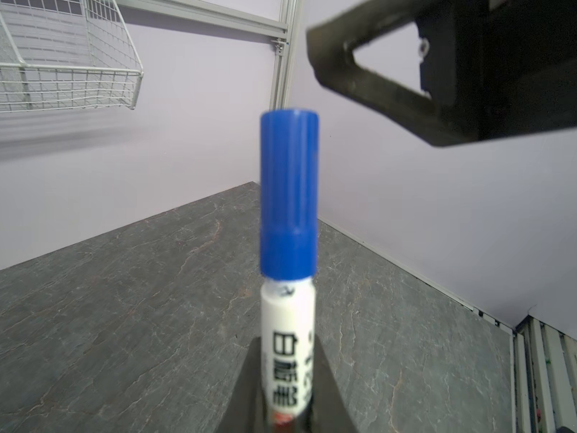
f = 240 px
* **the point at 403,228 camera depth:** 609 millimeters.
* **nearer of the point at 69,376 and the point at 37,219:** The point at 69,376.
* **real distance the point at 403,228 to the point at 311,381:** 613 millimeters.
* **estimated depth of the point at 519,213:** 479 millimeters.
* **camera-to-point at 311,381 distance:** 62 millimeters.
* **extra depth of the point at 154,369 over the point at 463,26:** 219 millimeters.
